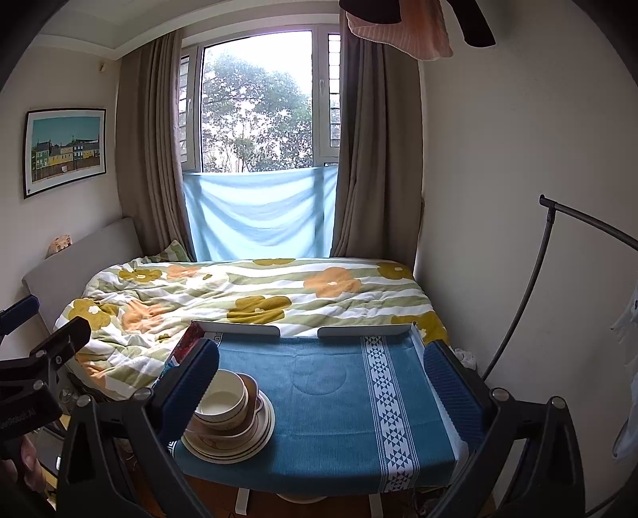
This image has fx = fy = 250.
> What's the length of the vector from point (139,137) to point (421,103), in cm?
196.2 cm
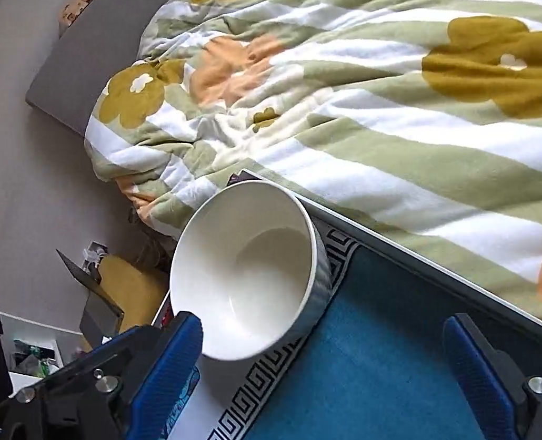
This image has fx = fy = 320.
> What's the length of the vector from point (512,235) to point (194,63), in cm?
79.9 cm
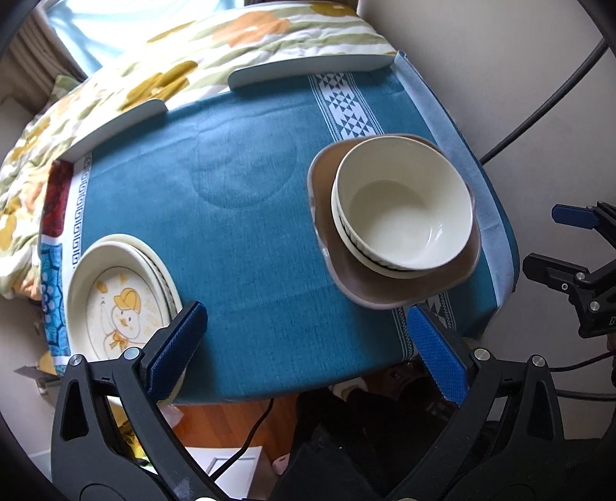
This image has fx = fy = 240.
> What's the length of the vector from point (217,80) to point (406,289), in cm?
66.0 cm
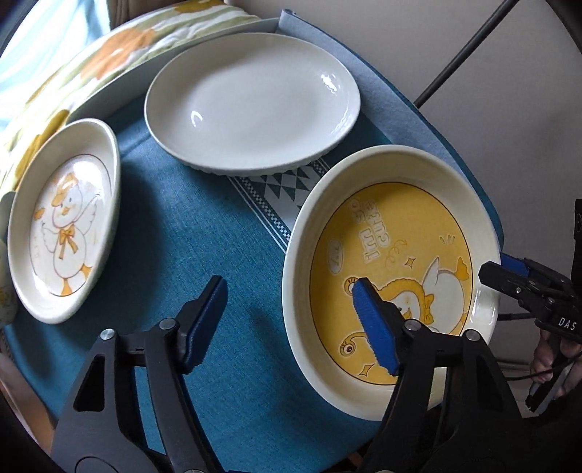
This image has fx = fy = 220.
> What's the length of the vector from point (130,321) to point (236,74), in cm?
22.6 cm
